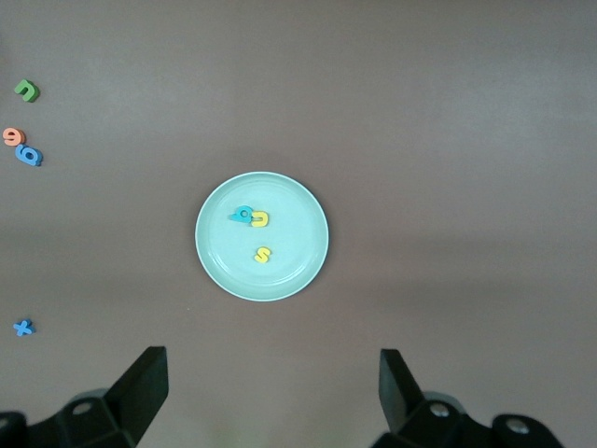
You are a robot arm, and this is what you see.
How far do I shift left or right to line up with the blue plate @ (295,237)?
Answer: right by 6mm
Tell me the distance from the camera to the blue plate @ (295,237).
[A] 392mm
[B] 558mm
Answer: [B] 558mm
